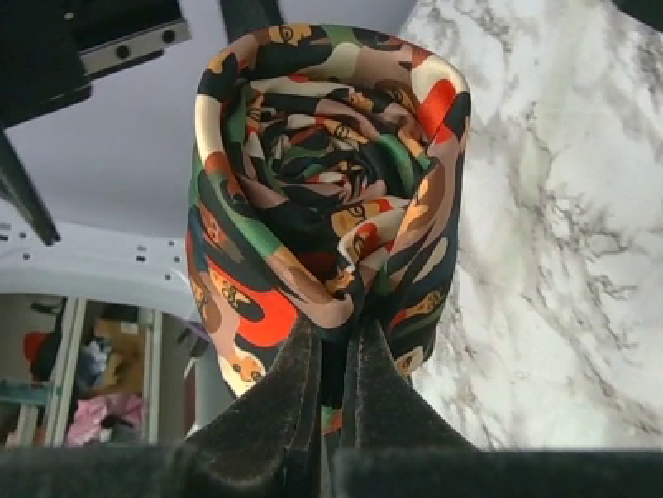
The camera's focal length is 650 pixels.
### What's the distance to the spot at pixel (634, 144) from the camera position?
roughly 37.0 cm

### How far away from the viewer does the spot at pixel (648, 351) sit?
roughly 33.4 cm

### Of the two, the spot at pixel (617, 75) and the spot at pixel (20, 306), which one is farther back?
the spot at pixel (20, 306)

